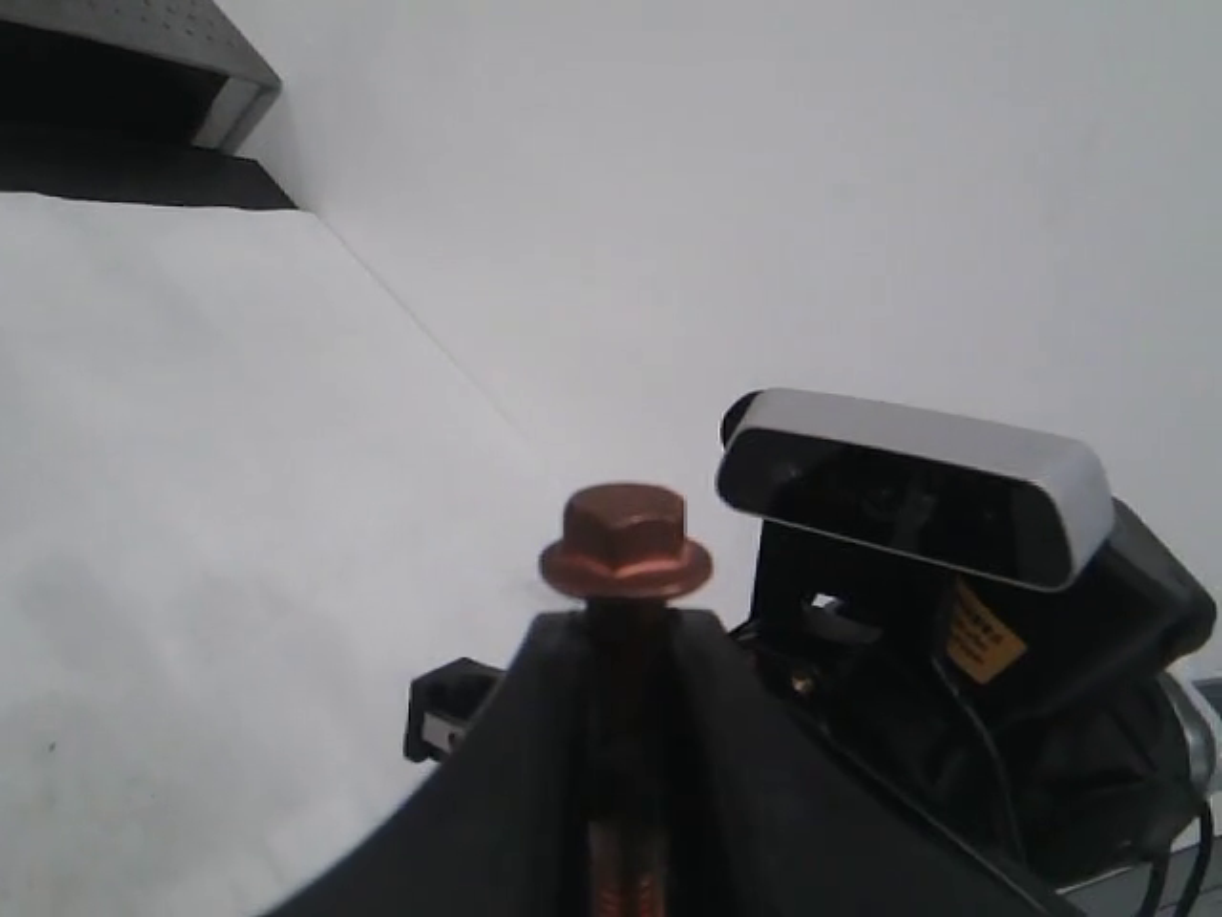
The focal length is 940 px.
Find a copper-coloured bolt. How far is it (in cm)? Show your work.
Location: (625, 545)
Edges: (626, 484), (626, 598)
Size in the image = 598 - 484 = 114 px
Actual size ≈ 1.3 cm
Depth = focal length · actual size / size in the image = 940 · 1.3 / 114 = 10.7 cm
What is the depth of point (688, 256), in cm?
68.4
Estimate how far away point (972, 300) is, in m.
0.626
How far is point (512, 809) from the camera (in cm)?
7.4
